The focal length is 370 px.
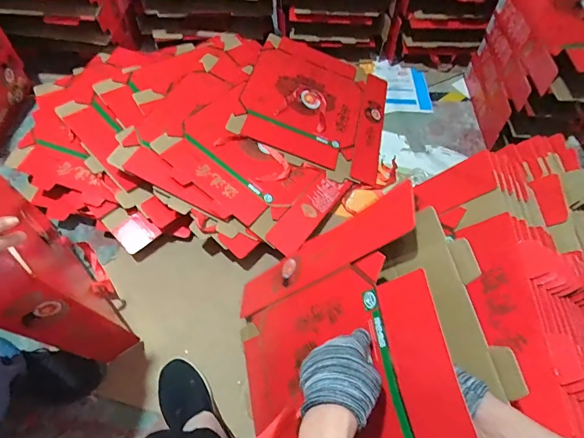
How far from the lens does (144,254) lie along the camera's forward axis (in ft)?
2.994

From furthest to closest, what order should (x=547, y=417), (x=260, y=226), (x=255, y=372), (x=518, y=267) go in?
(x=260, y=226) → (x=255, y=372) → (x=518, y=267) → (x=547, y=417)

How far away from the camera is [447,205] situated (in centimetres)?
63.0

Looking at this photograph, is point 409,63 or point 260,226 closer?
point 260,226

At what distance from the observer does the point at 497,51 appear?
1.075 m

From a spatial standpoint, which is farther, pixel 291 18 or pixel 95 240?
pixel 291 18

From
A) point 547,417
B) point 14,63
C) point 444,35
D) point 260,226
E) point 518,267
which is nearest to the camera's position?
point 547,417

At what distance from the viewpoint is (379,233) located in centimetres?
50.6

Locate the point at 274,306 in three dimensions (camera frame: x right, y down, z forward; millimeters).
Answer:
(-33, 160, 684)

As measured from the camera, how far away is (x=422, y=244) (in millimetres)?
470

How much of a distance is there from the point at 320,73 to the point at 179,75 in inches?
17.00

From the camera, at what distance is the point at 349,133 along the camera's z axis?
1.105 m

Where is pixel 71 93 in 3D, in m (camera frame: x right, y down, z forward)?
(-0.593, -0.339, 1.006)

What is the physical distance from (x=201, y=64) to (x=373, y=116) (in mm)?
550

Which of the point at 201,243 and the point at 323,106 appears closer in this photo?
the point at 201,243

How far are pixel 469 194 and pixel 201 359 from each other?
61.0 centimetres

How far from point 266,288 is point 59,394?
450mm

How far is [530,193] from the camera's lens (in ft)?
1.792

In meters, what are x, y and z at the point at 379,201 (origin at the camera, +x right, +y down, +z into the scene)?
(0.124, -0.025, 0.528)

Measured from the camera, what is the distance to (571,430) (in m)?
0.387

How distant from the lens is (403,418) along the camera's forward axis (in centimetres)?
42.1

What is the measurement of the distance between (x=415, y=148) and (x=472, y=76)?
0.295m

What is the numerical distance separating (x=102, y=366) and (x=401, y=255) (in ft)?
2.127
